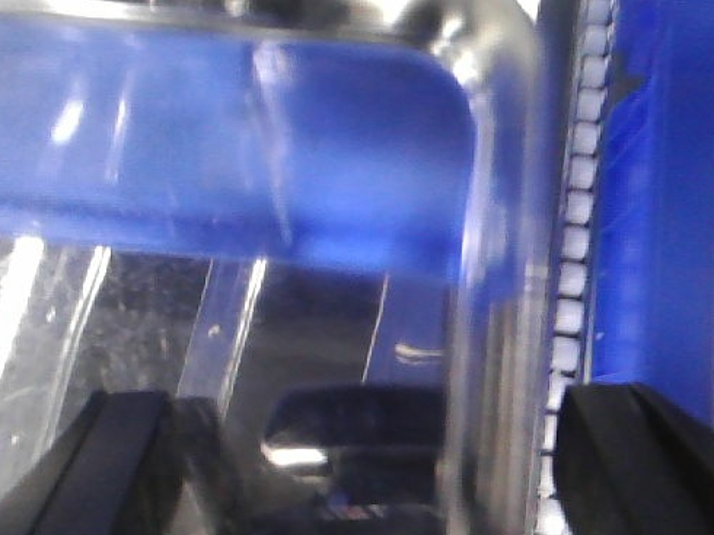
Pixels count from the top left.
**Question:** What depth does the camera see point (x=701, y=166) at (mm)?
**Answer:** About 184 mm

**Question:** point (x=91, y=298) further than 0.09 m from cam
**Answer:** Yep

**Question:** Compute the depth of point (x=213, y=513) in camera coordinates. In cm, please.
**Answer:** About 20.0 cm

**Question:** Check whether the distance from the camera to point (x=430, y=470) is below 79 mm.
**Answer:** Nope

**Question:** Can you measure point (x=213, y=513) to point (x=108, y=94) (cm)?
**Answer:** About 11.6 cm

